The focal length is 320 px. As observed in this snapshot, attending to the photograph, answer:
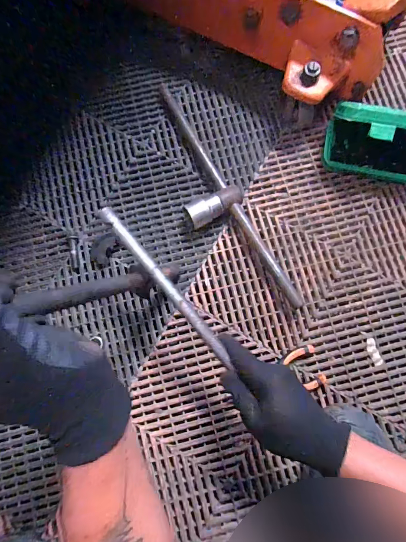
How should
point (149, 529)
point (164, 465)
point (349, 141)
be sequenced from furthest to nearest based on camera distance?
point (349, 141), point (164, 465), point (149, 529)

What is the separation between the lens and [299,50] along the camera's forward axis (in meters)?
0.518

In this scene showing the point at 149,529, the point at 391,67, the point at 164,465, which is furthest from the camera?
the point at 391,67

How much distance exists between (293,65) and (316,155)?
148mm

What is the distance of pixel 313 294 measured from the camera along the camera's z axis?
1.740ft

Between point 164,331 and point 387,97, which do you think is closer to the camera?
point 164,331

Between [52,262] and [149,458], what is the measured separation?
34.7 cm

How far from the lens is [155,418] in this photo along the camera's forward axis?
497 mm

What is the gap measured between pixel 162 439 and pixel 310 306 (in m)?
0.311

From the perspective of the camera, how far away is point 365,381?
50.8cm

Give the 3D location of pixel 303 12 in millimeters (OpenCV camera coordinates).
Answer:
(150, -385, 482)

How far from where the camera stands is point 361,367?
1.683 feet

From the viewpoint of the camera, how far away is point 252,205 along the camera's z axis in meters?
0.564

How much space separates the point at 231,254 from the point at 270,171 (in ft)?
0.554

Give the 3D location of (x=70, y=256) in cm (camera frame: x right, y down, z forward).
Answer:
(-21.9, -2.4, 53.6)

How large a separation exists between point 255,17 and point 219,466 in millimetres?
706

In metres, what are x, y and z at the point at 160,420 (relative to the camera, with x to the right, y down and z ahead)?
(-0.065, 0.230, 0.496)

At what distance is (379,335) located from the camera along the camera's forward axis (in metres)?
0.523

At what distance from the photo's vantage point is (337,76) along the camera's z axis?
1.685 feet

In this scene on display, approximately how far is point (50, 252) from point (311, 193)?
18.24 inches

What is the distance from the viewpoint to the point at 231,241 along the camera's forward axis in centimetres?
54.9

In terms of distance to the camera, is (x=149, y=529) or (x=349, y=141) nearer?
(x=149, y=529)

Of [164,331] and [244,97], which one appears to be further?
[244,97]
